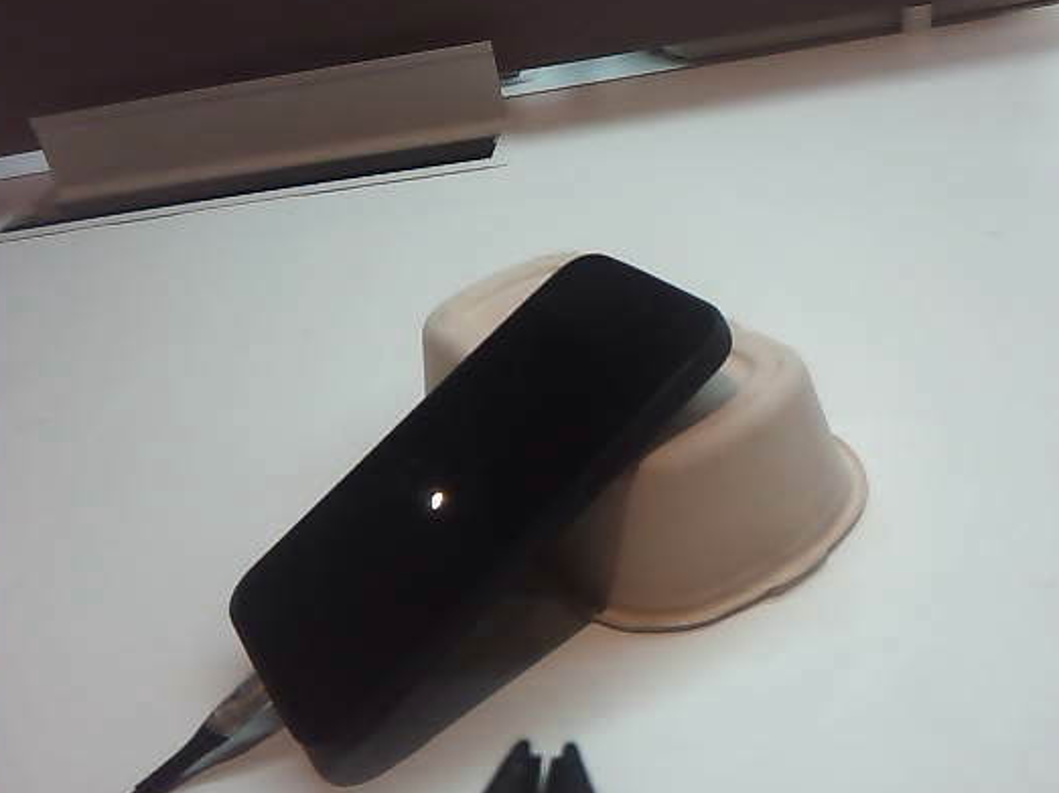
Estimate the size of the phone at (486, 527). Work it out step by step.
Actual span ≈ 16.3 cm
Edge pixels: (287, 723), (713, 307)
Span in the image = √((713 - 287)² + (723 - 307)²) = 595 px
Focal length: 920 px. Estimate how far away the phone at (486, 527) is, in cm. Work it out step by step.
Depth = focal length · actual span / span in the image = 920 · 16.3 / 595 = 25.2 cm
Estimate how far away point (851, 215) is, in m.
0.476
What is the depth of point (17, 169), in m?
0.803
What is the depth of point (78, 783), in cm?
26.2
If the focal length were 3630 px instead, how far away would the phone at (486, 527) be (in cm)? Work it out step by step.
Depth = focal length · actual span / span in the image = 3630 · 16.3 / 595 = 99.4 cm
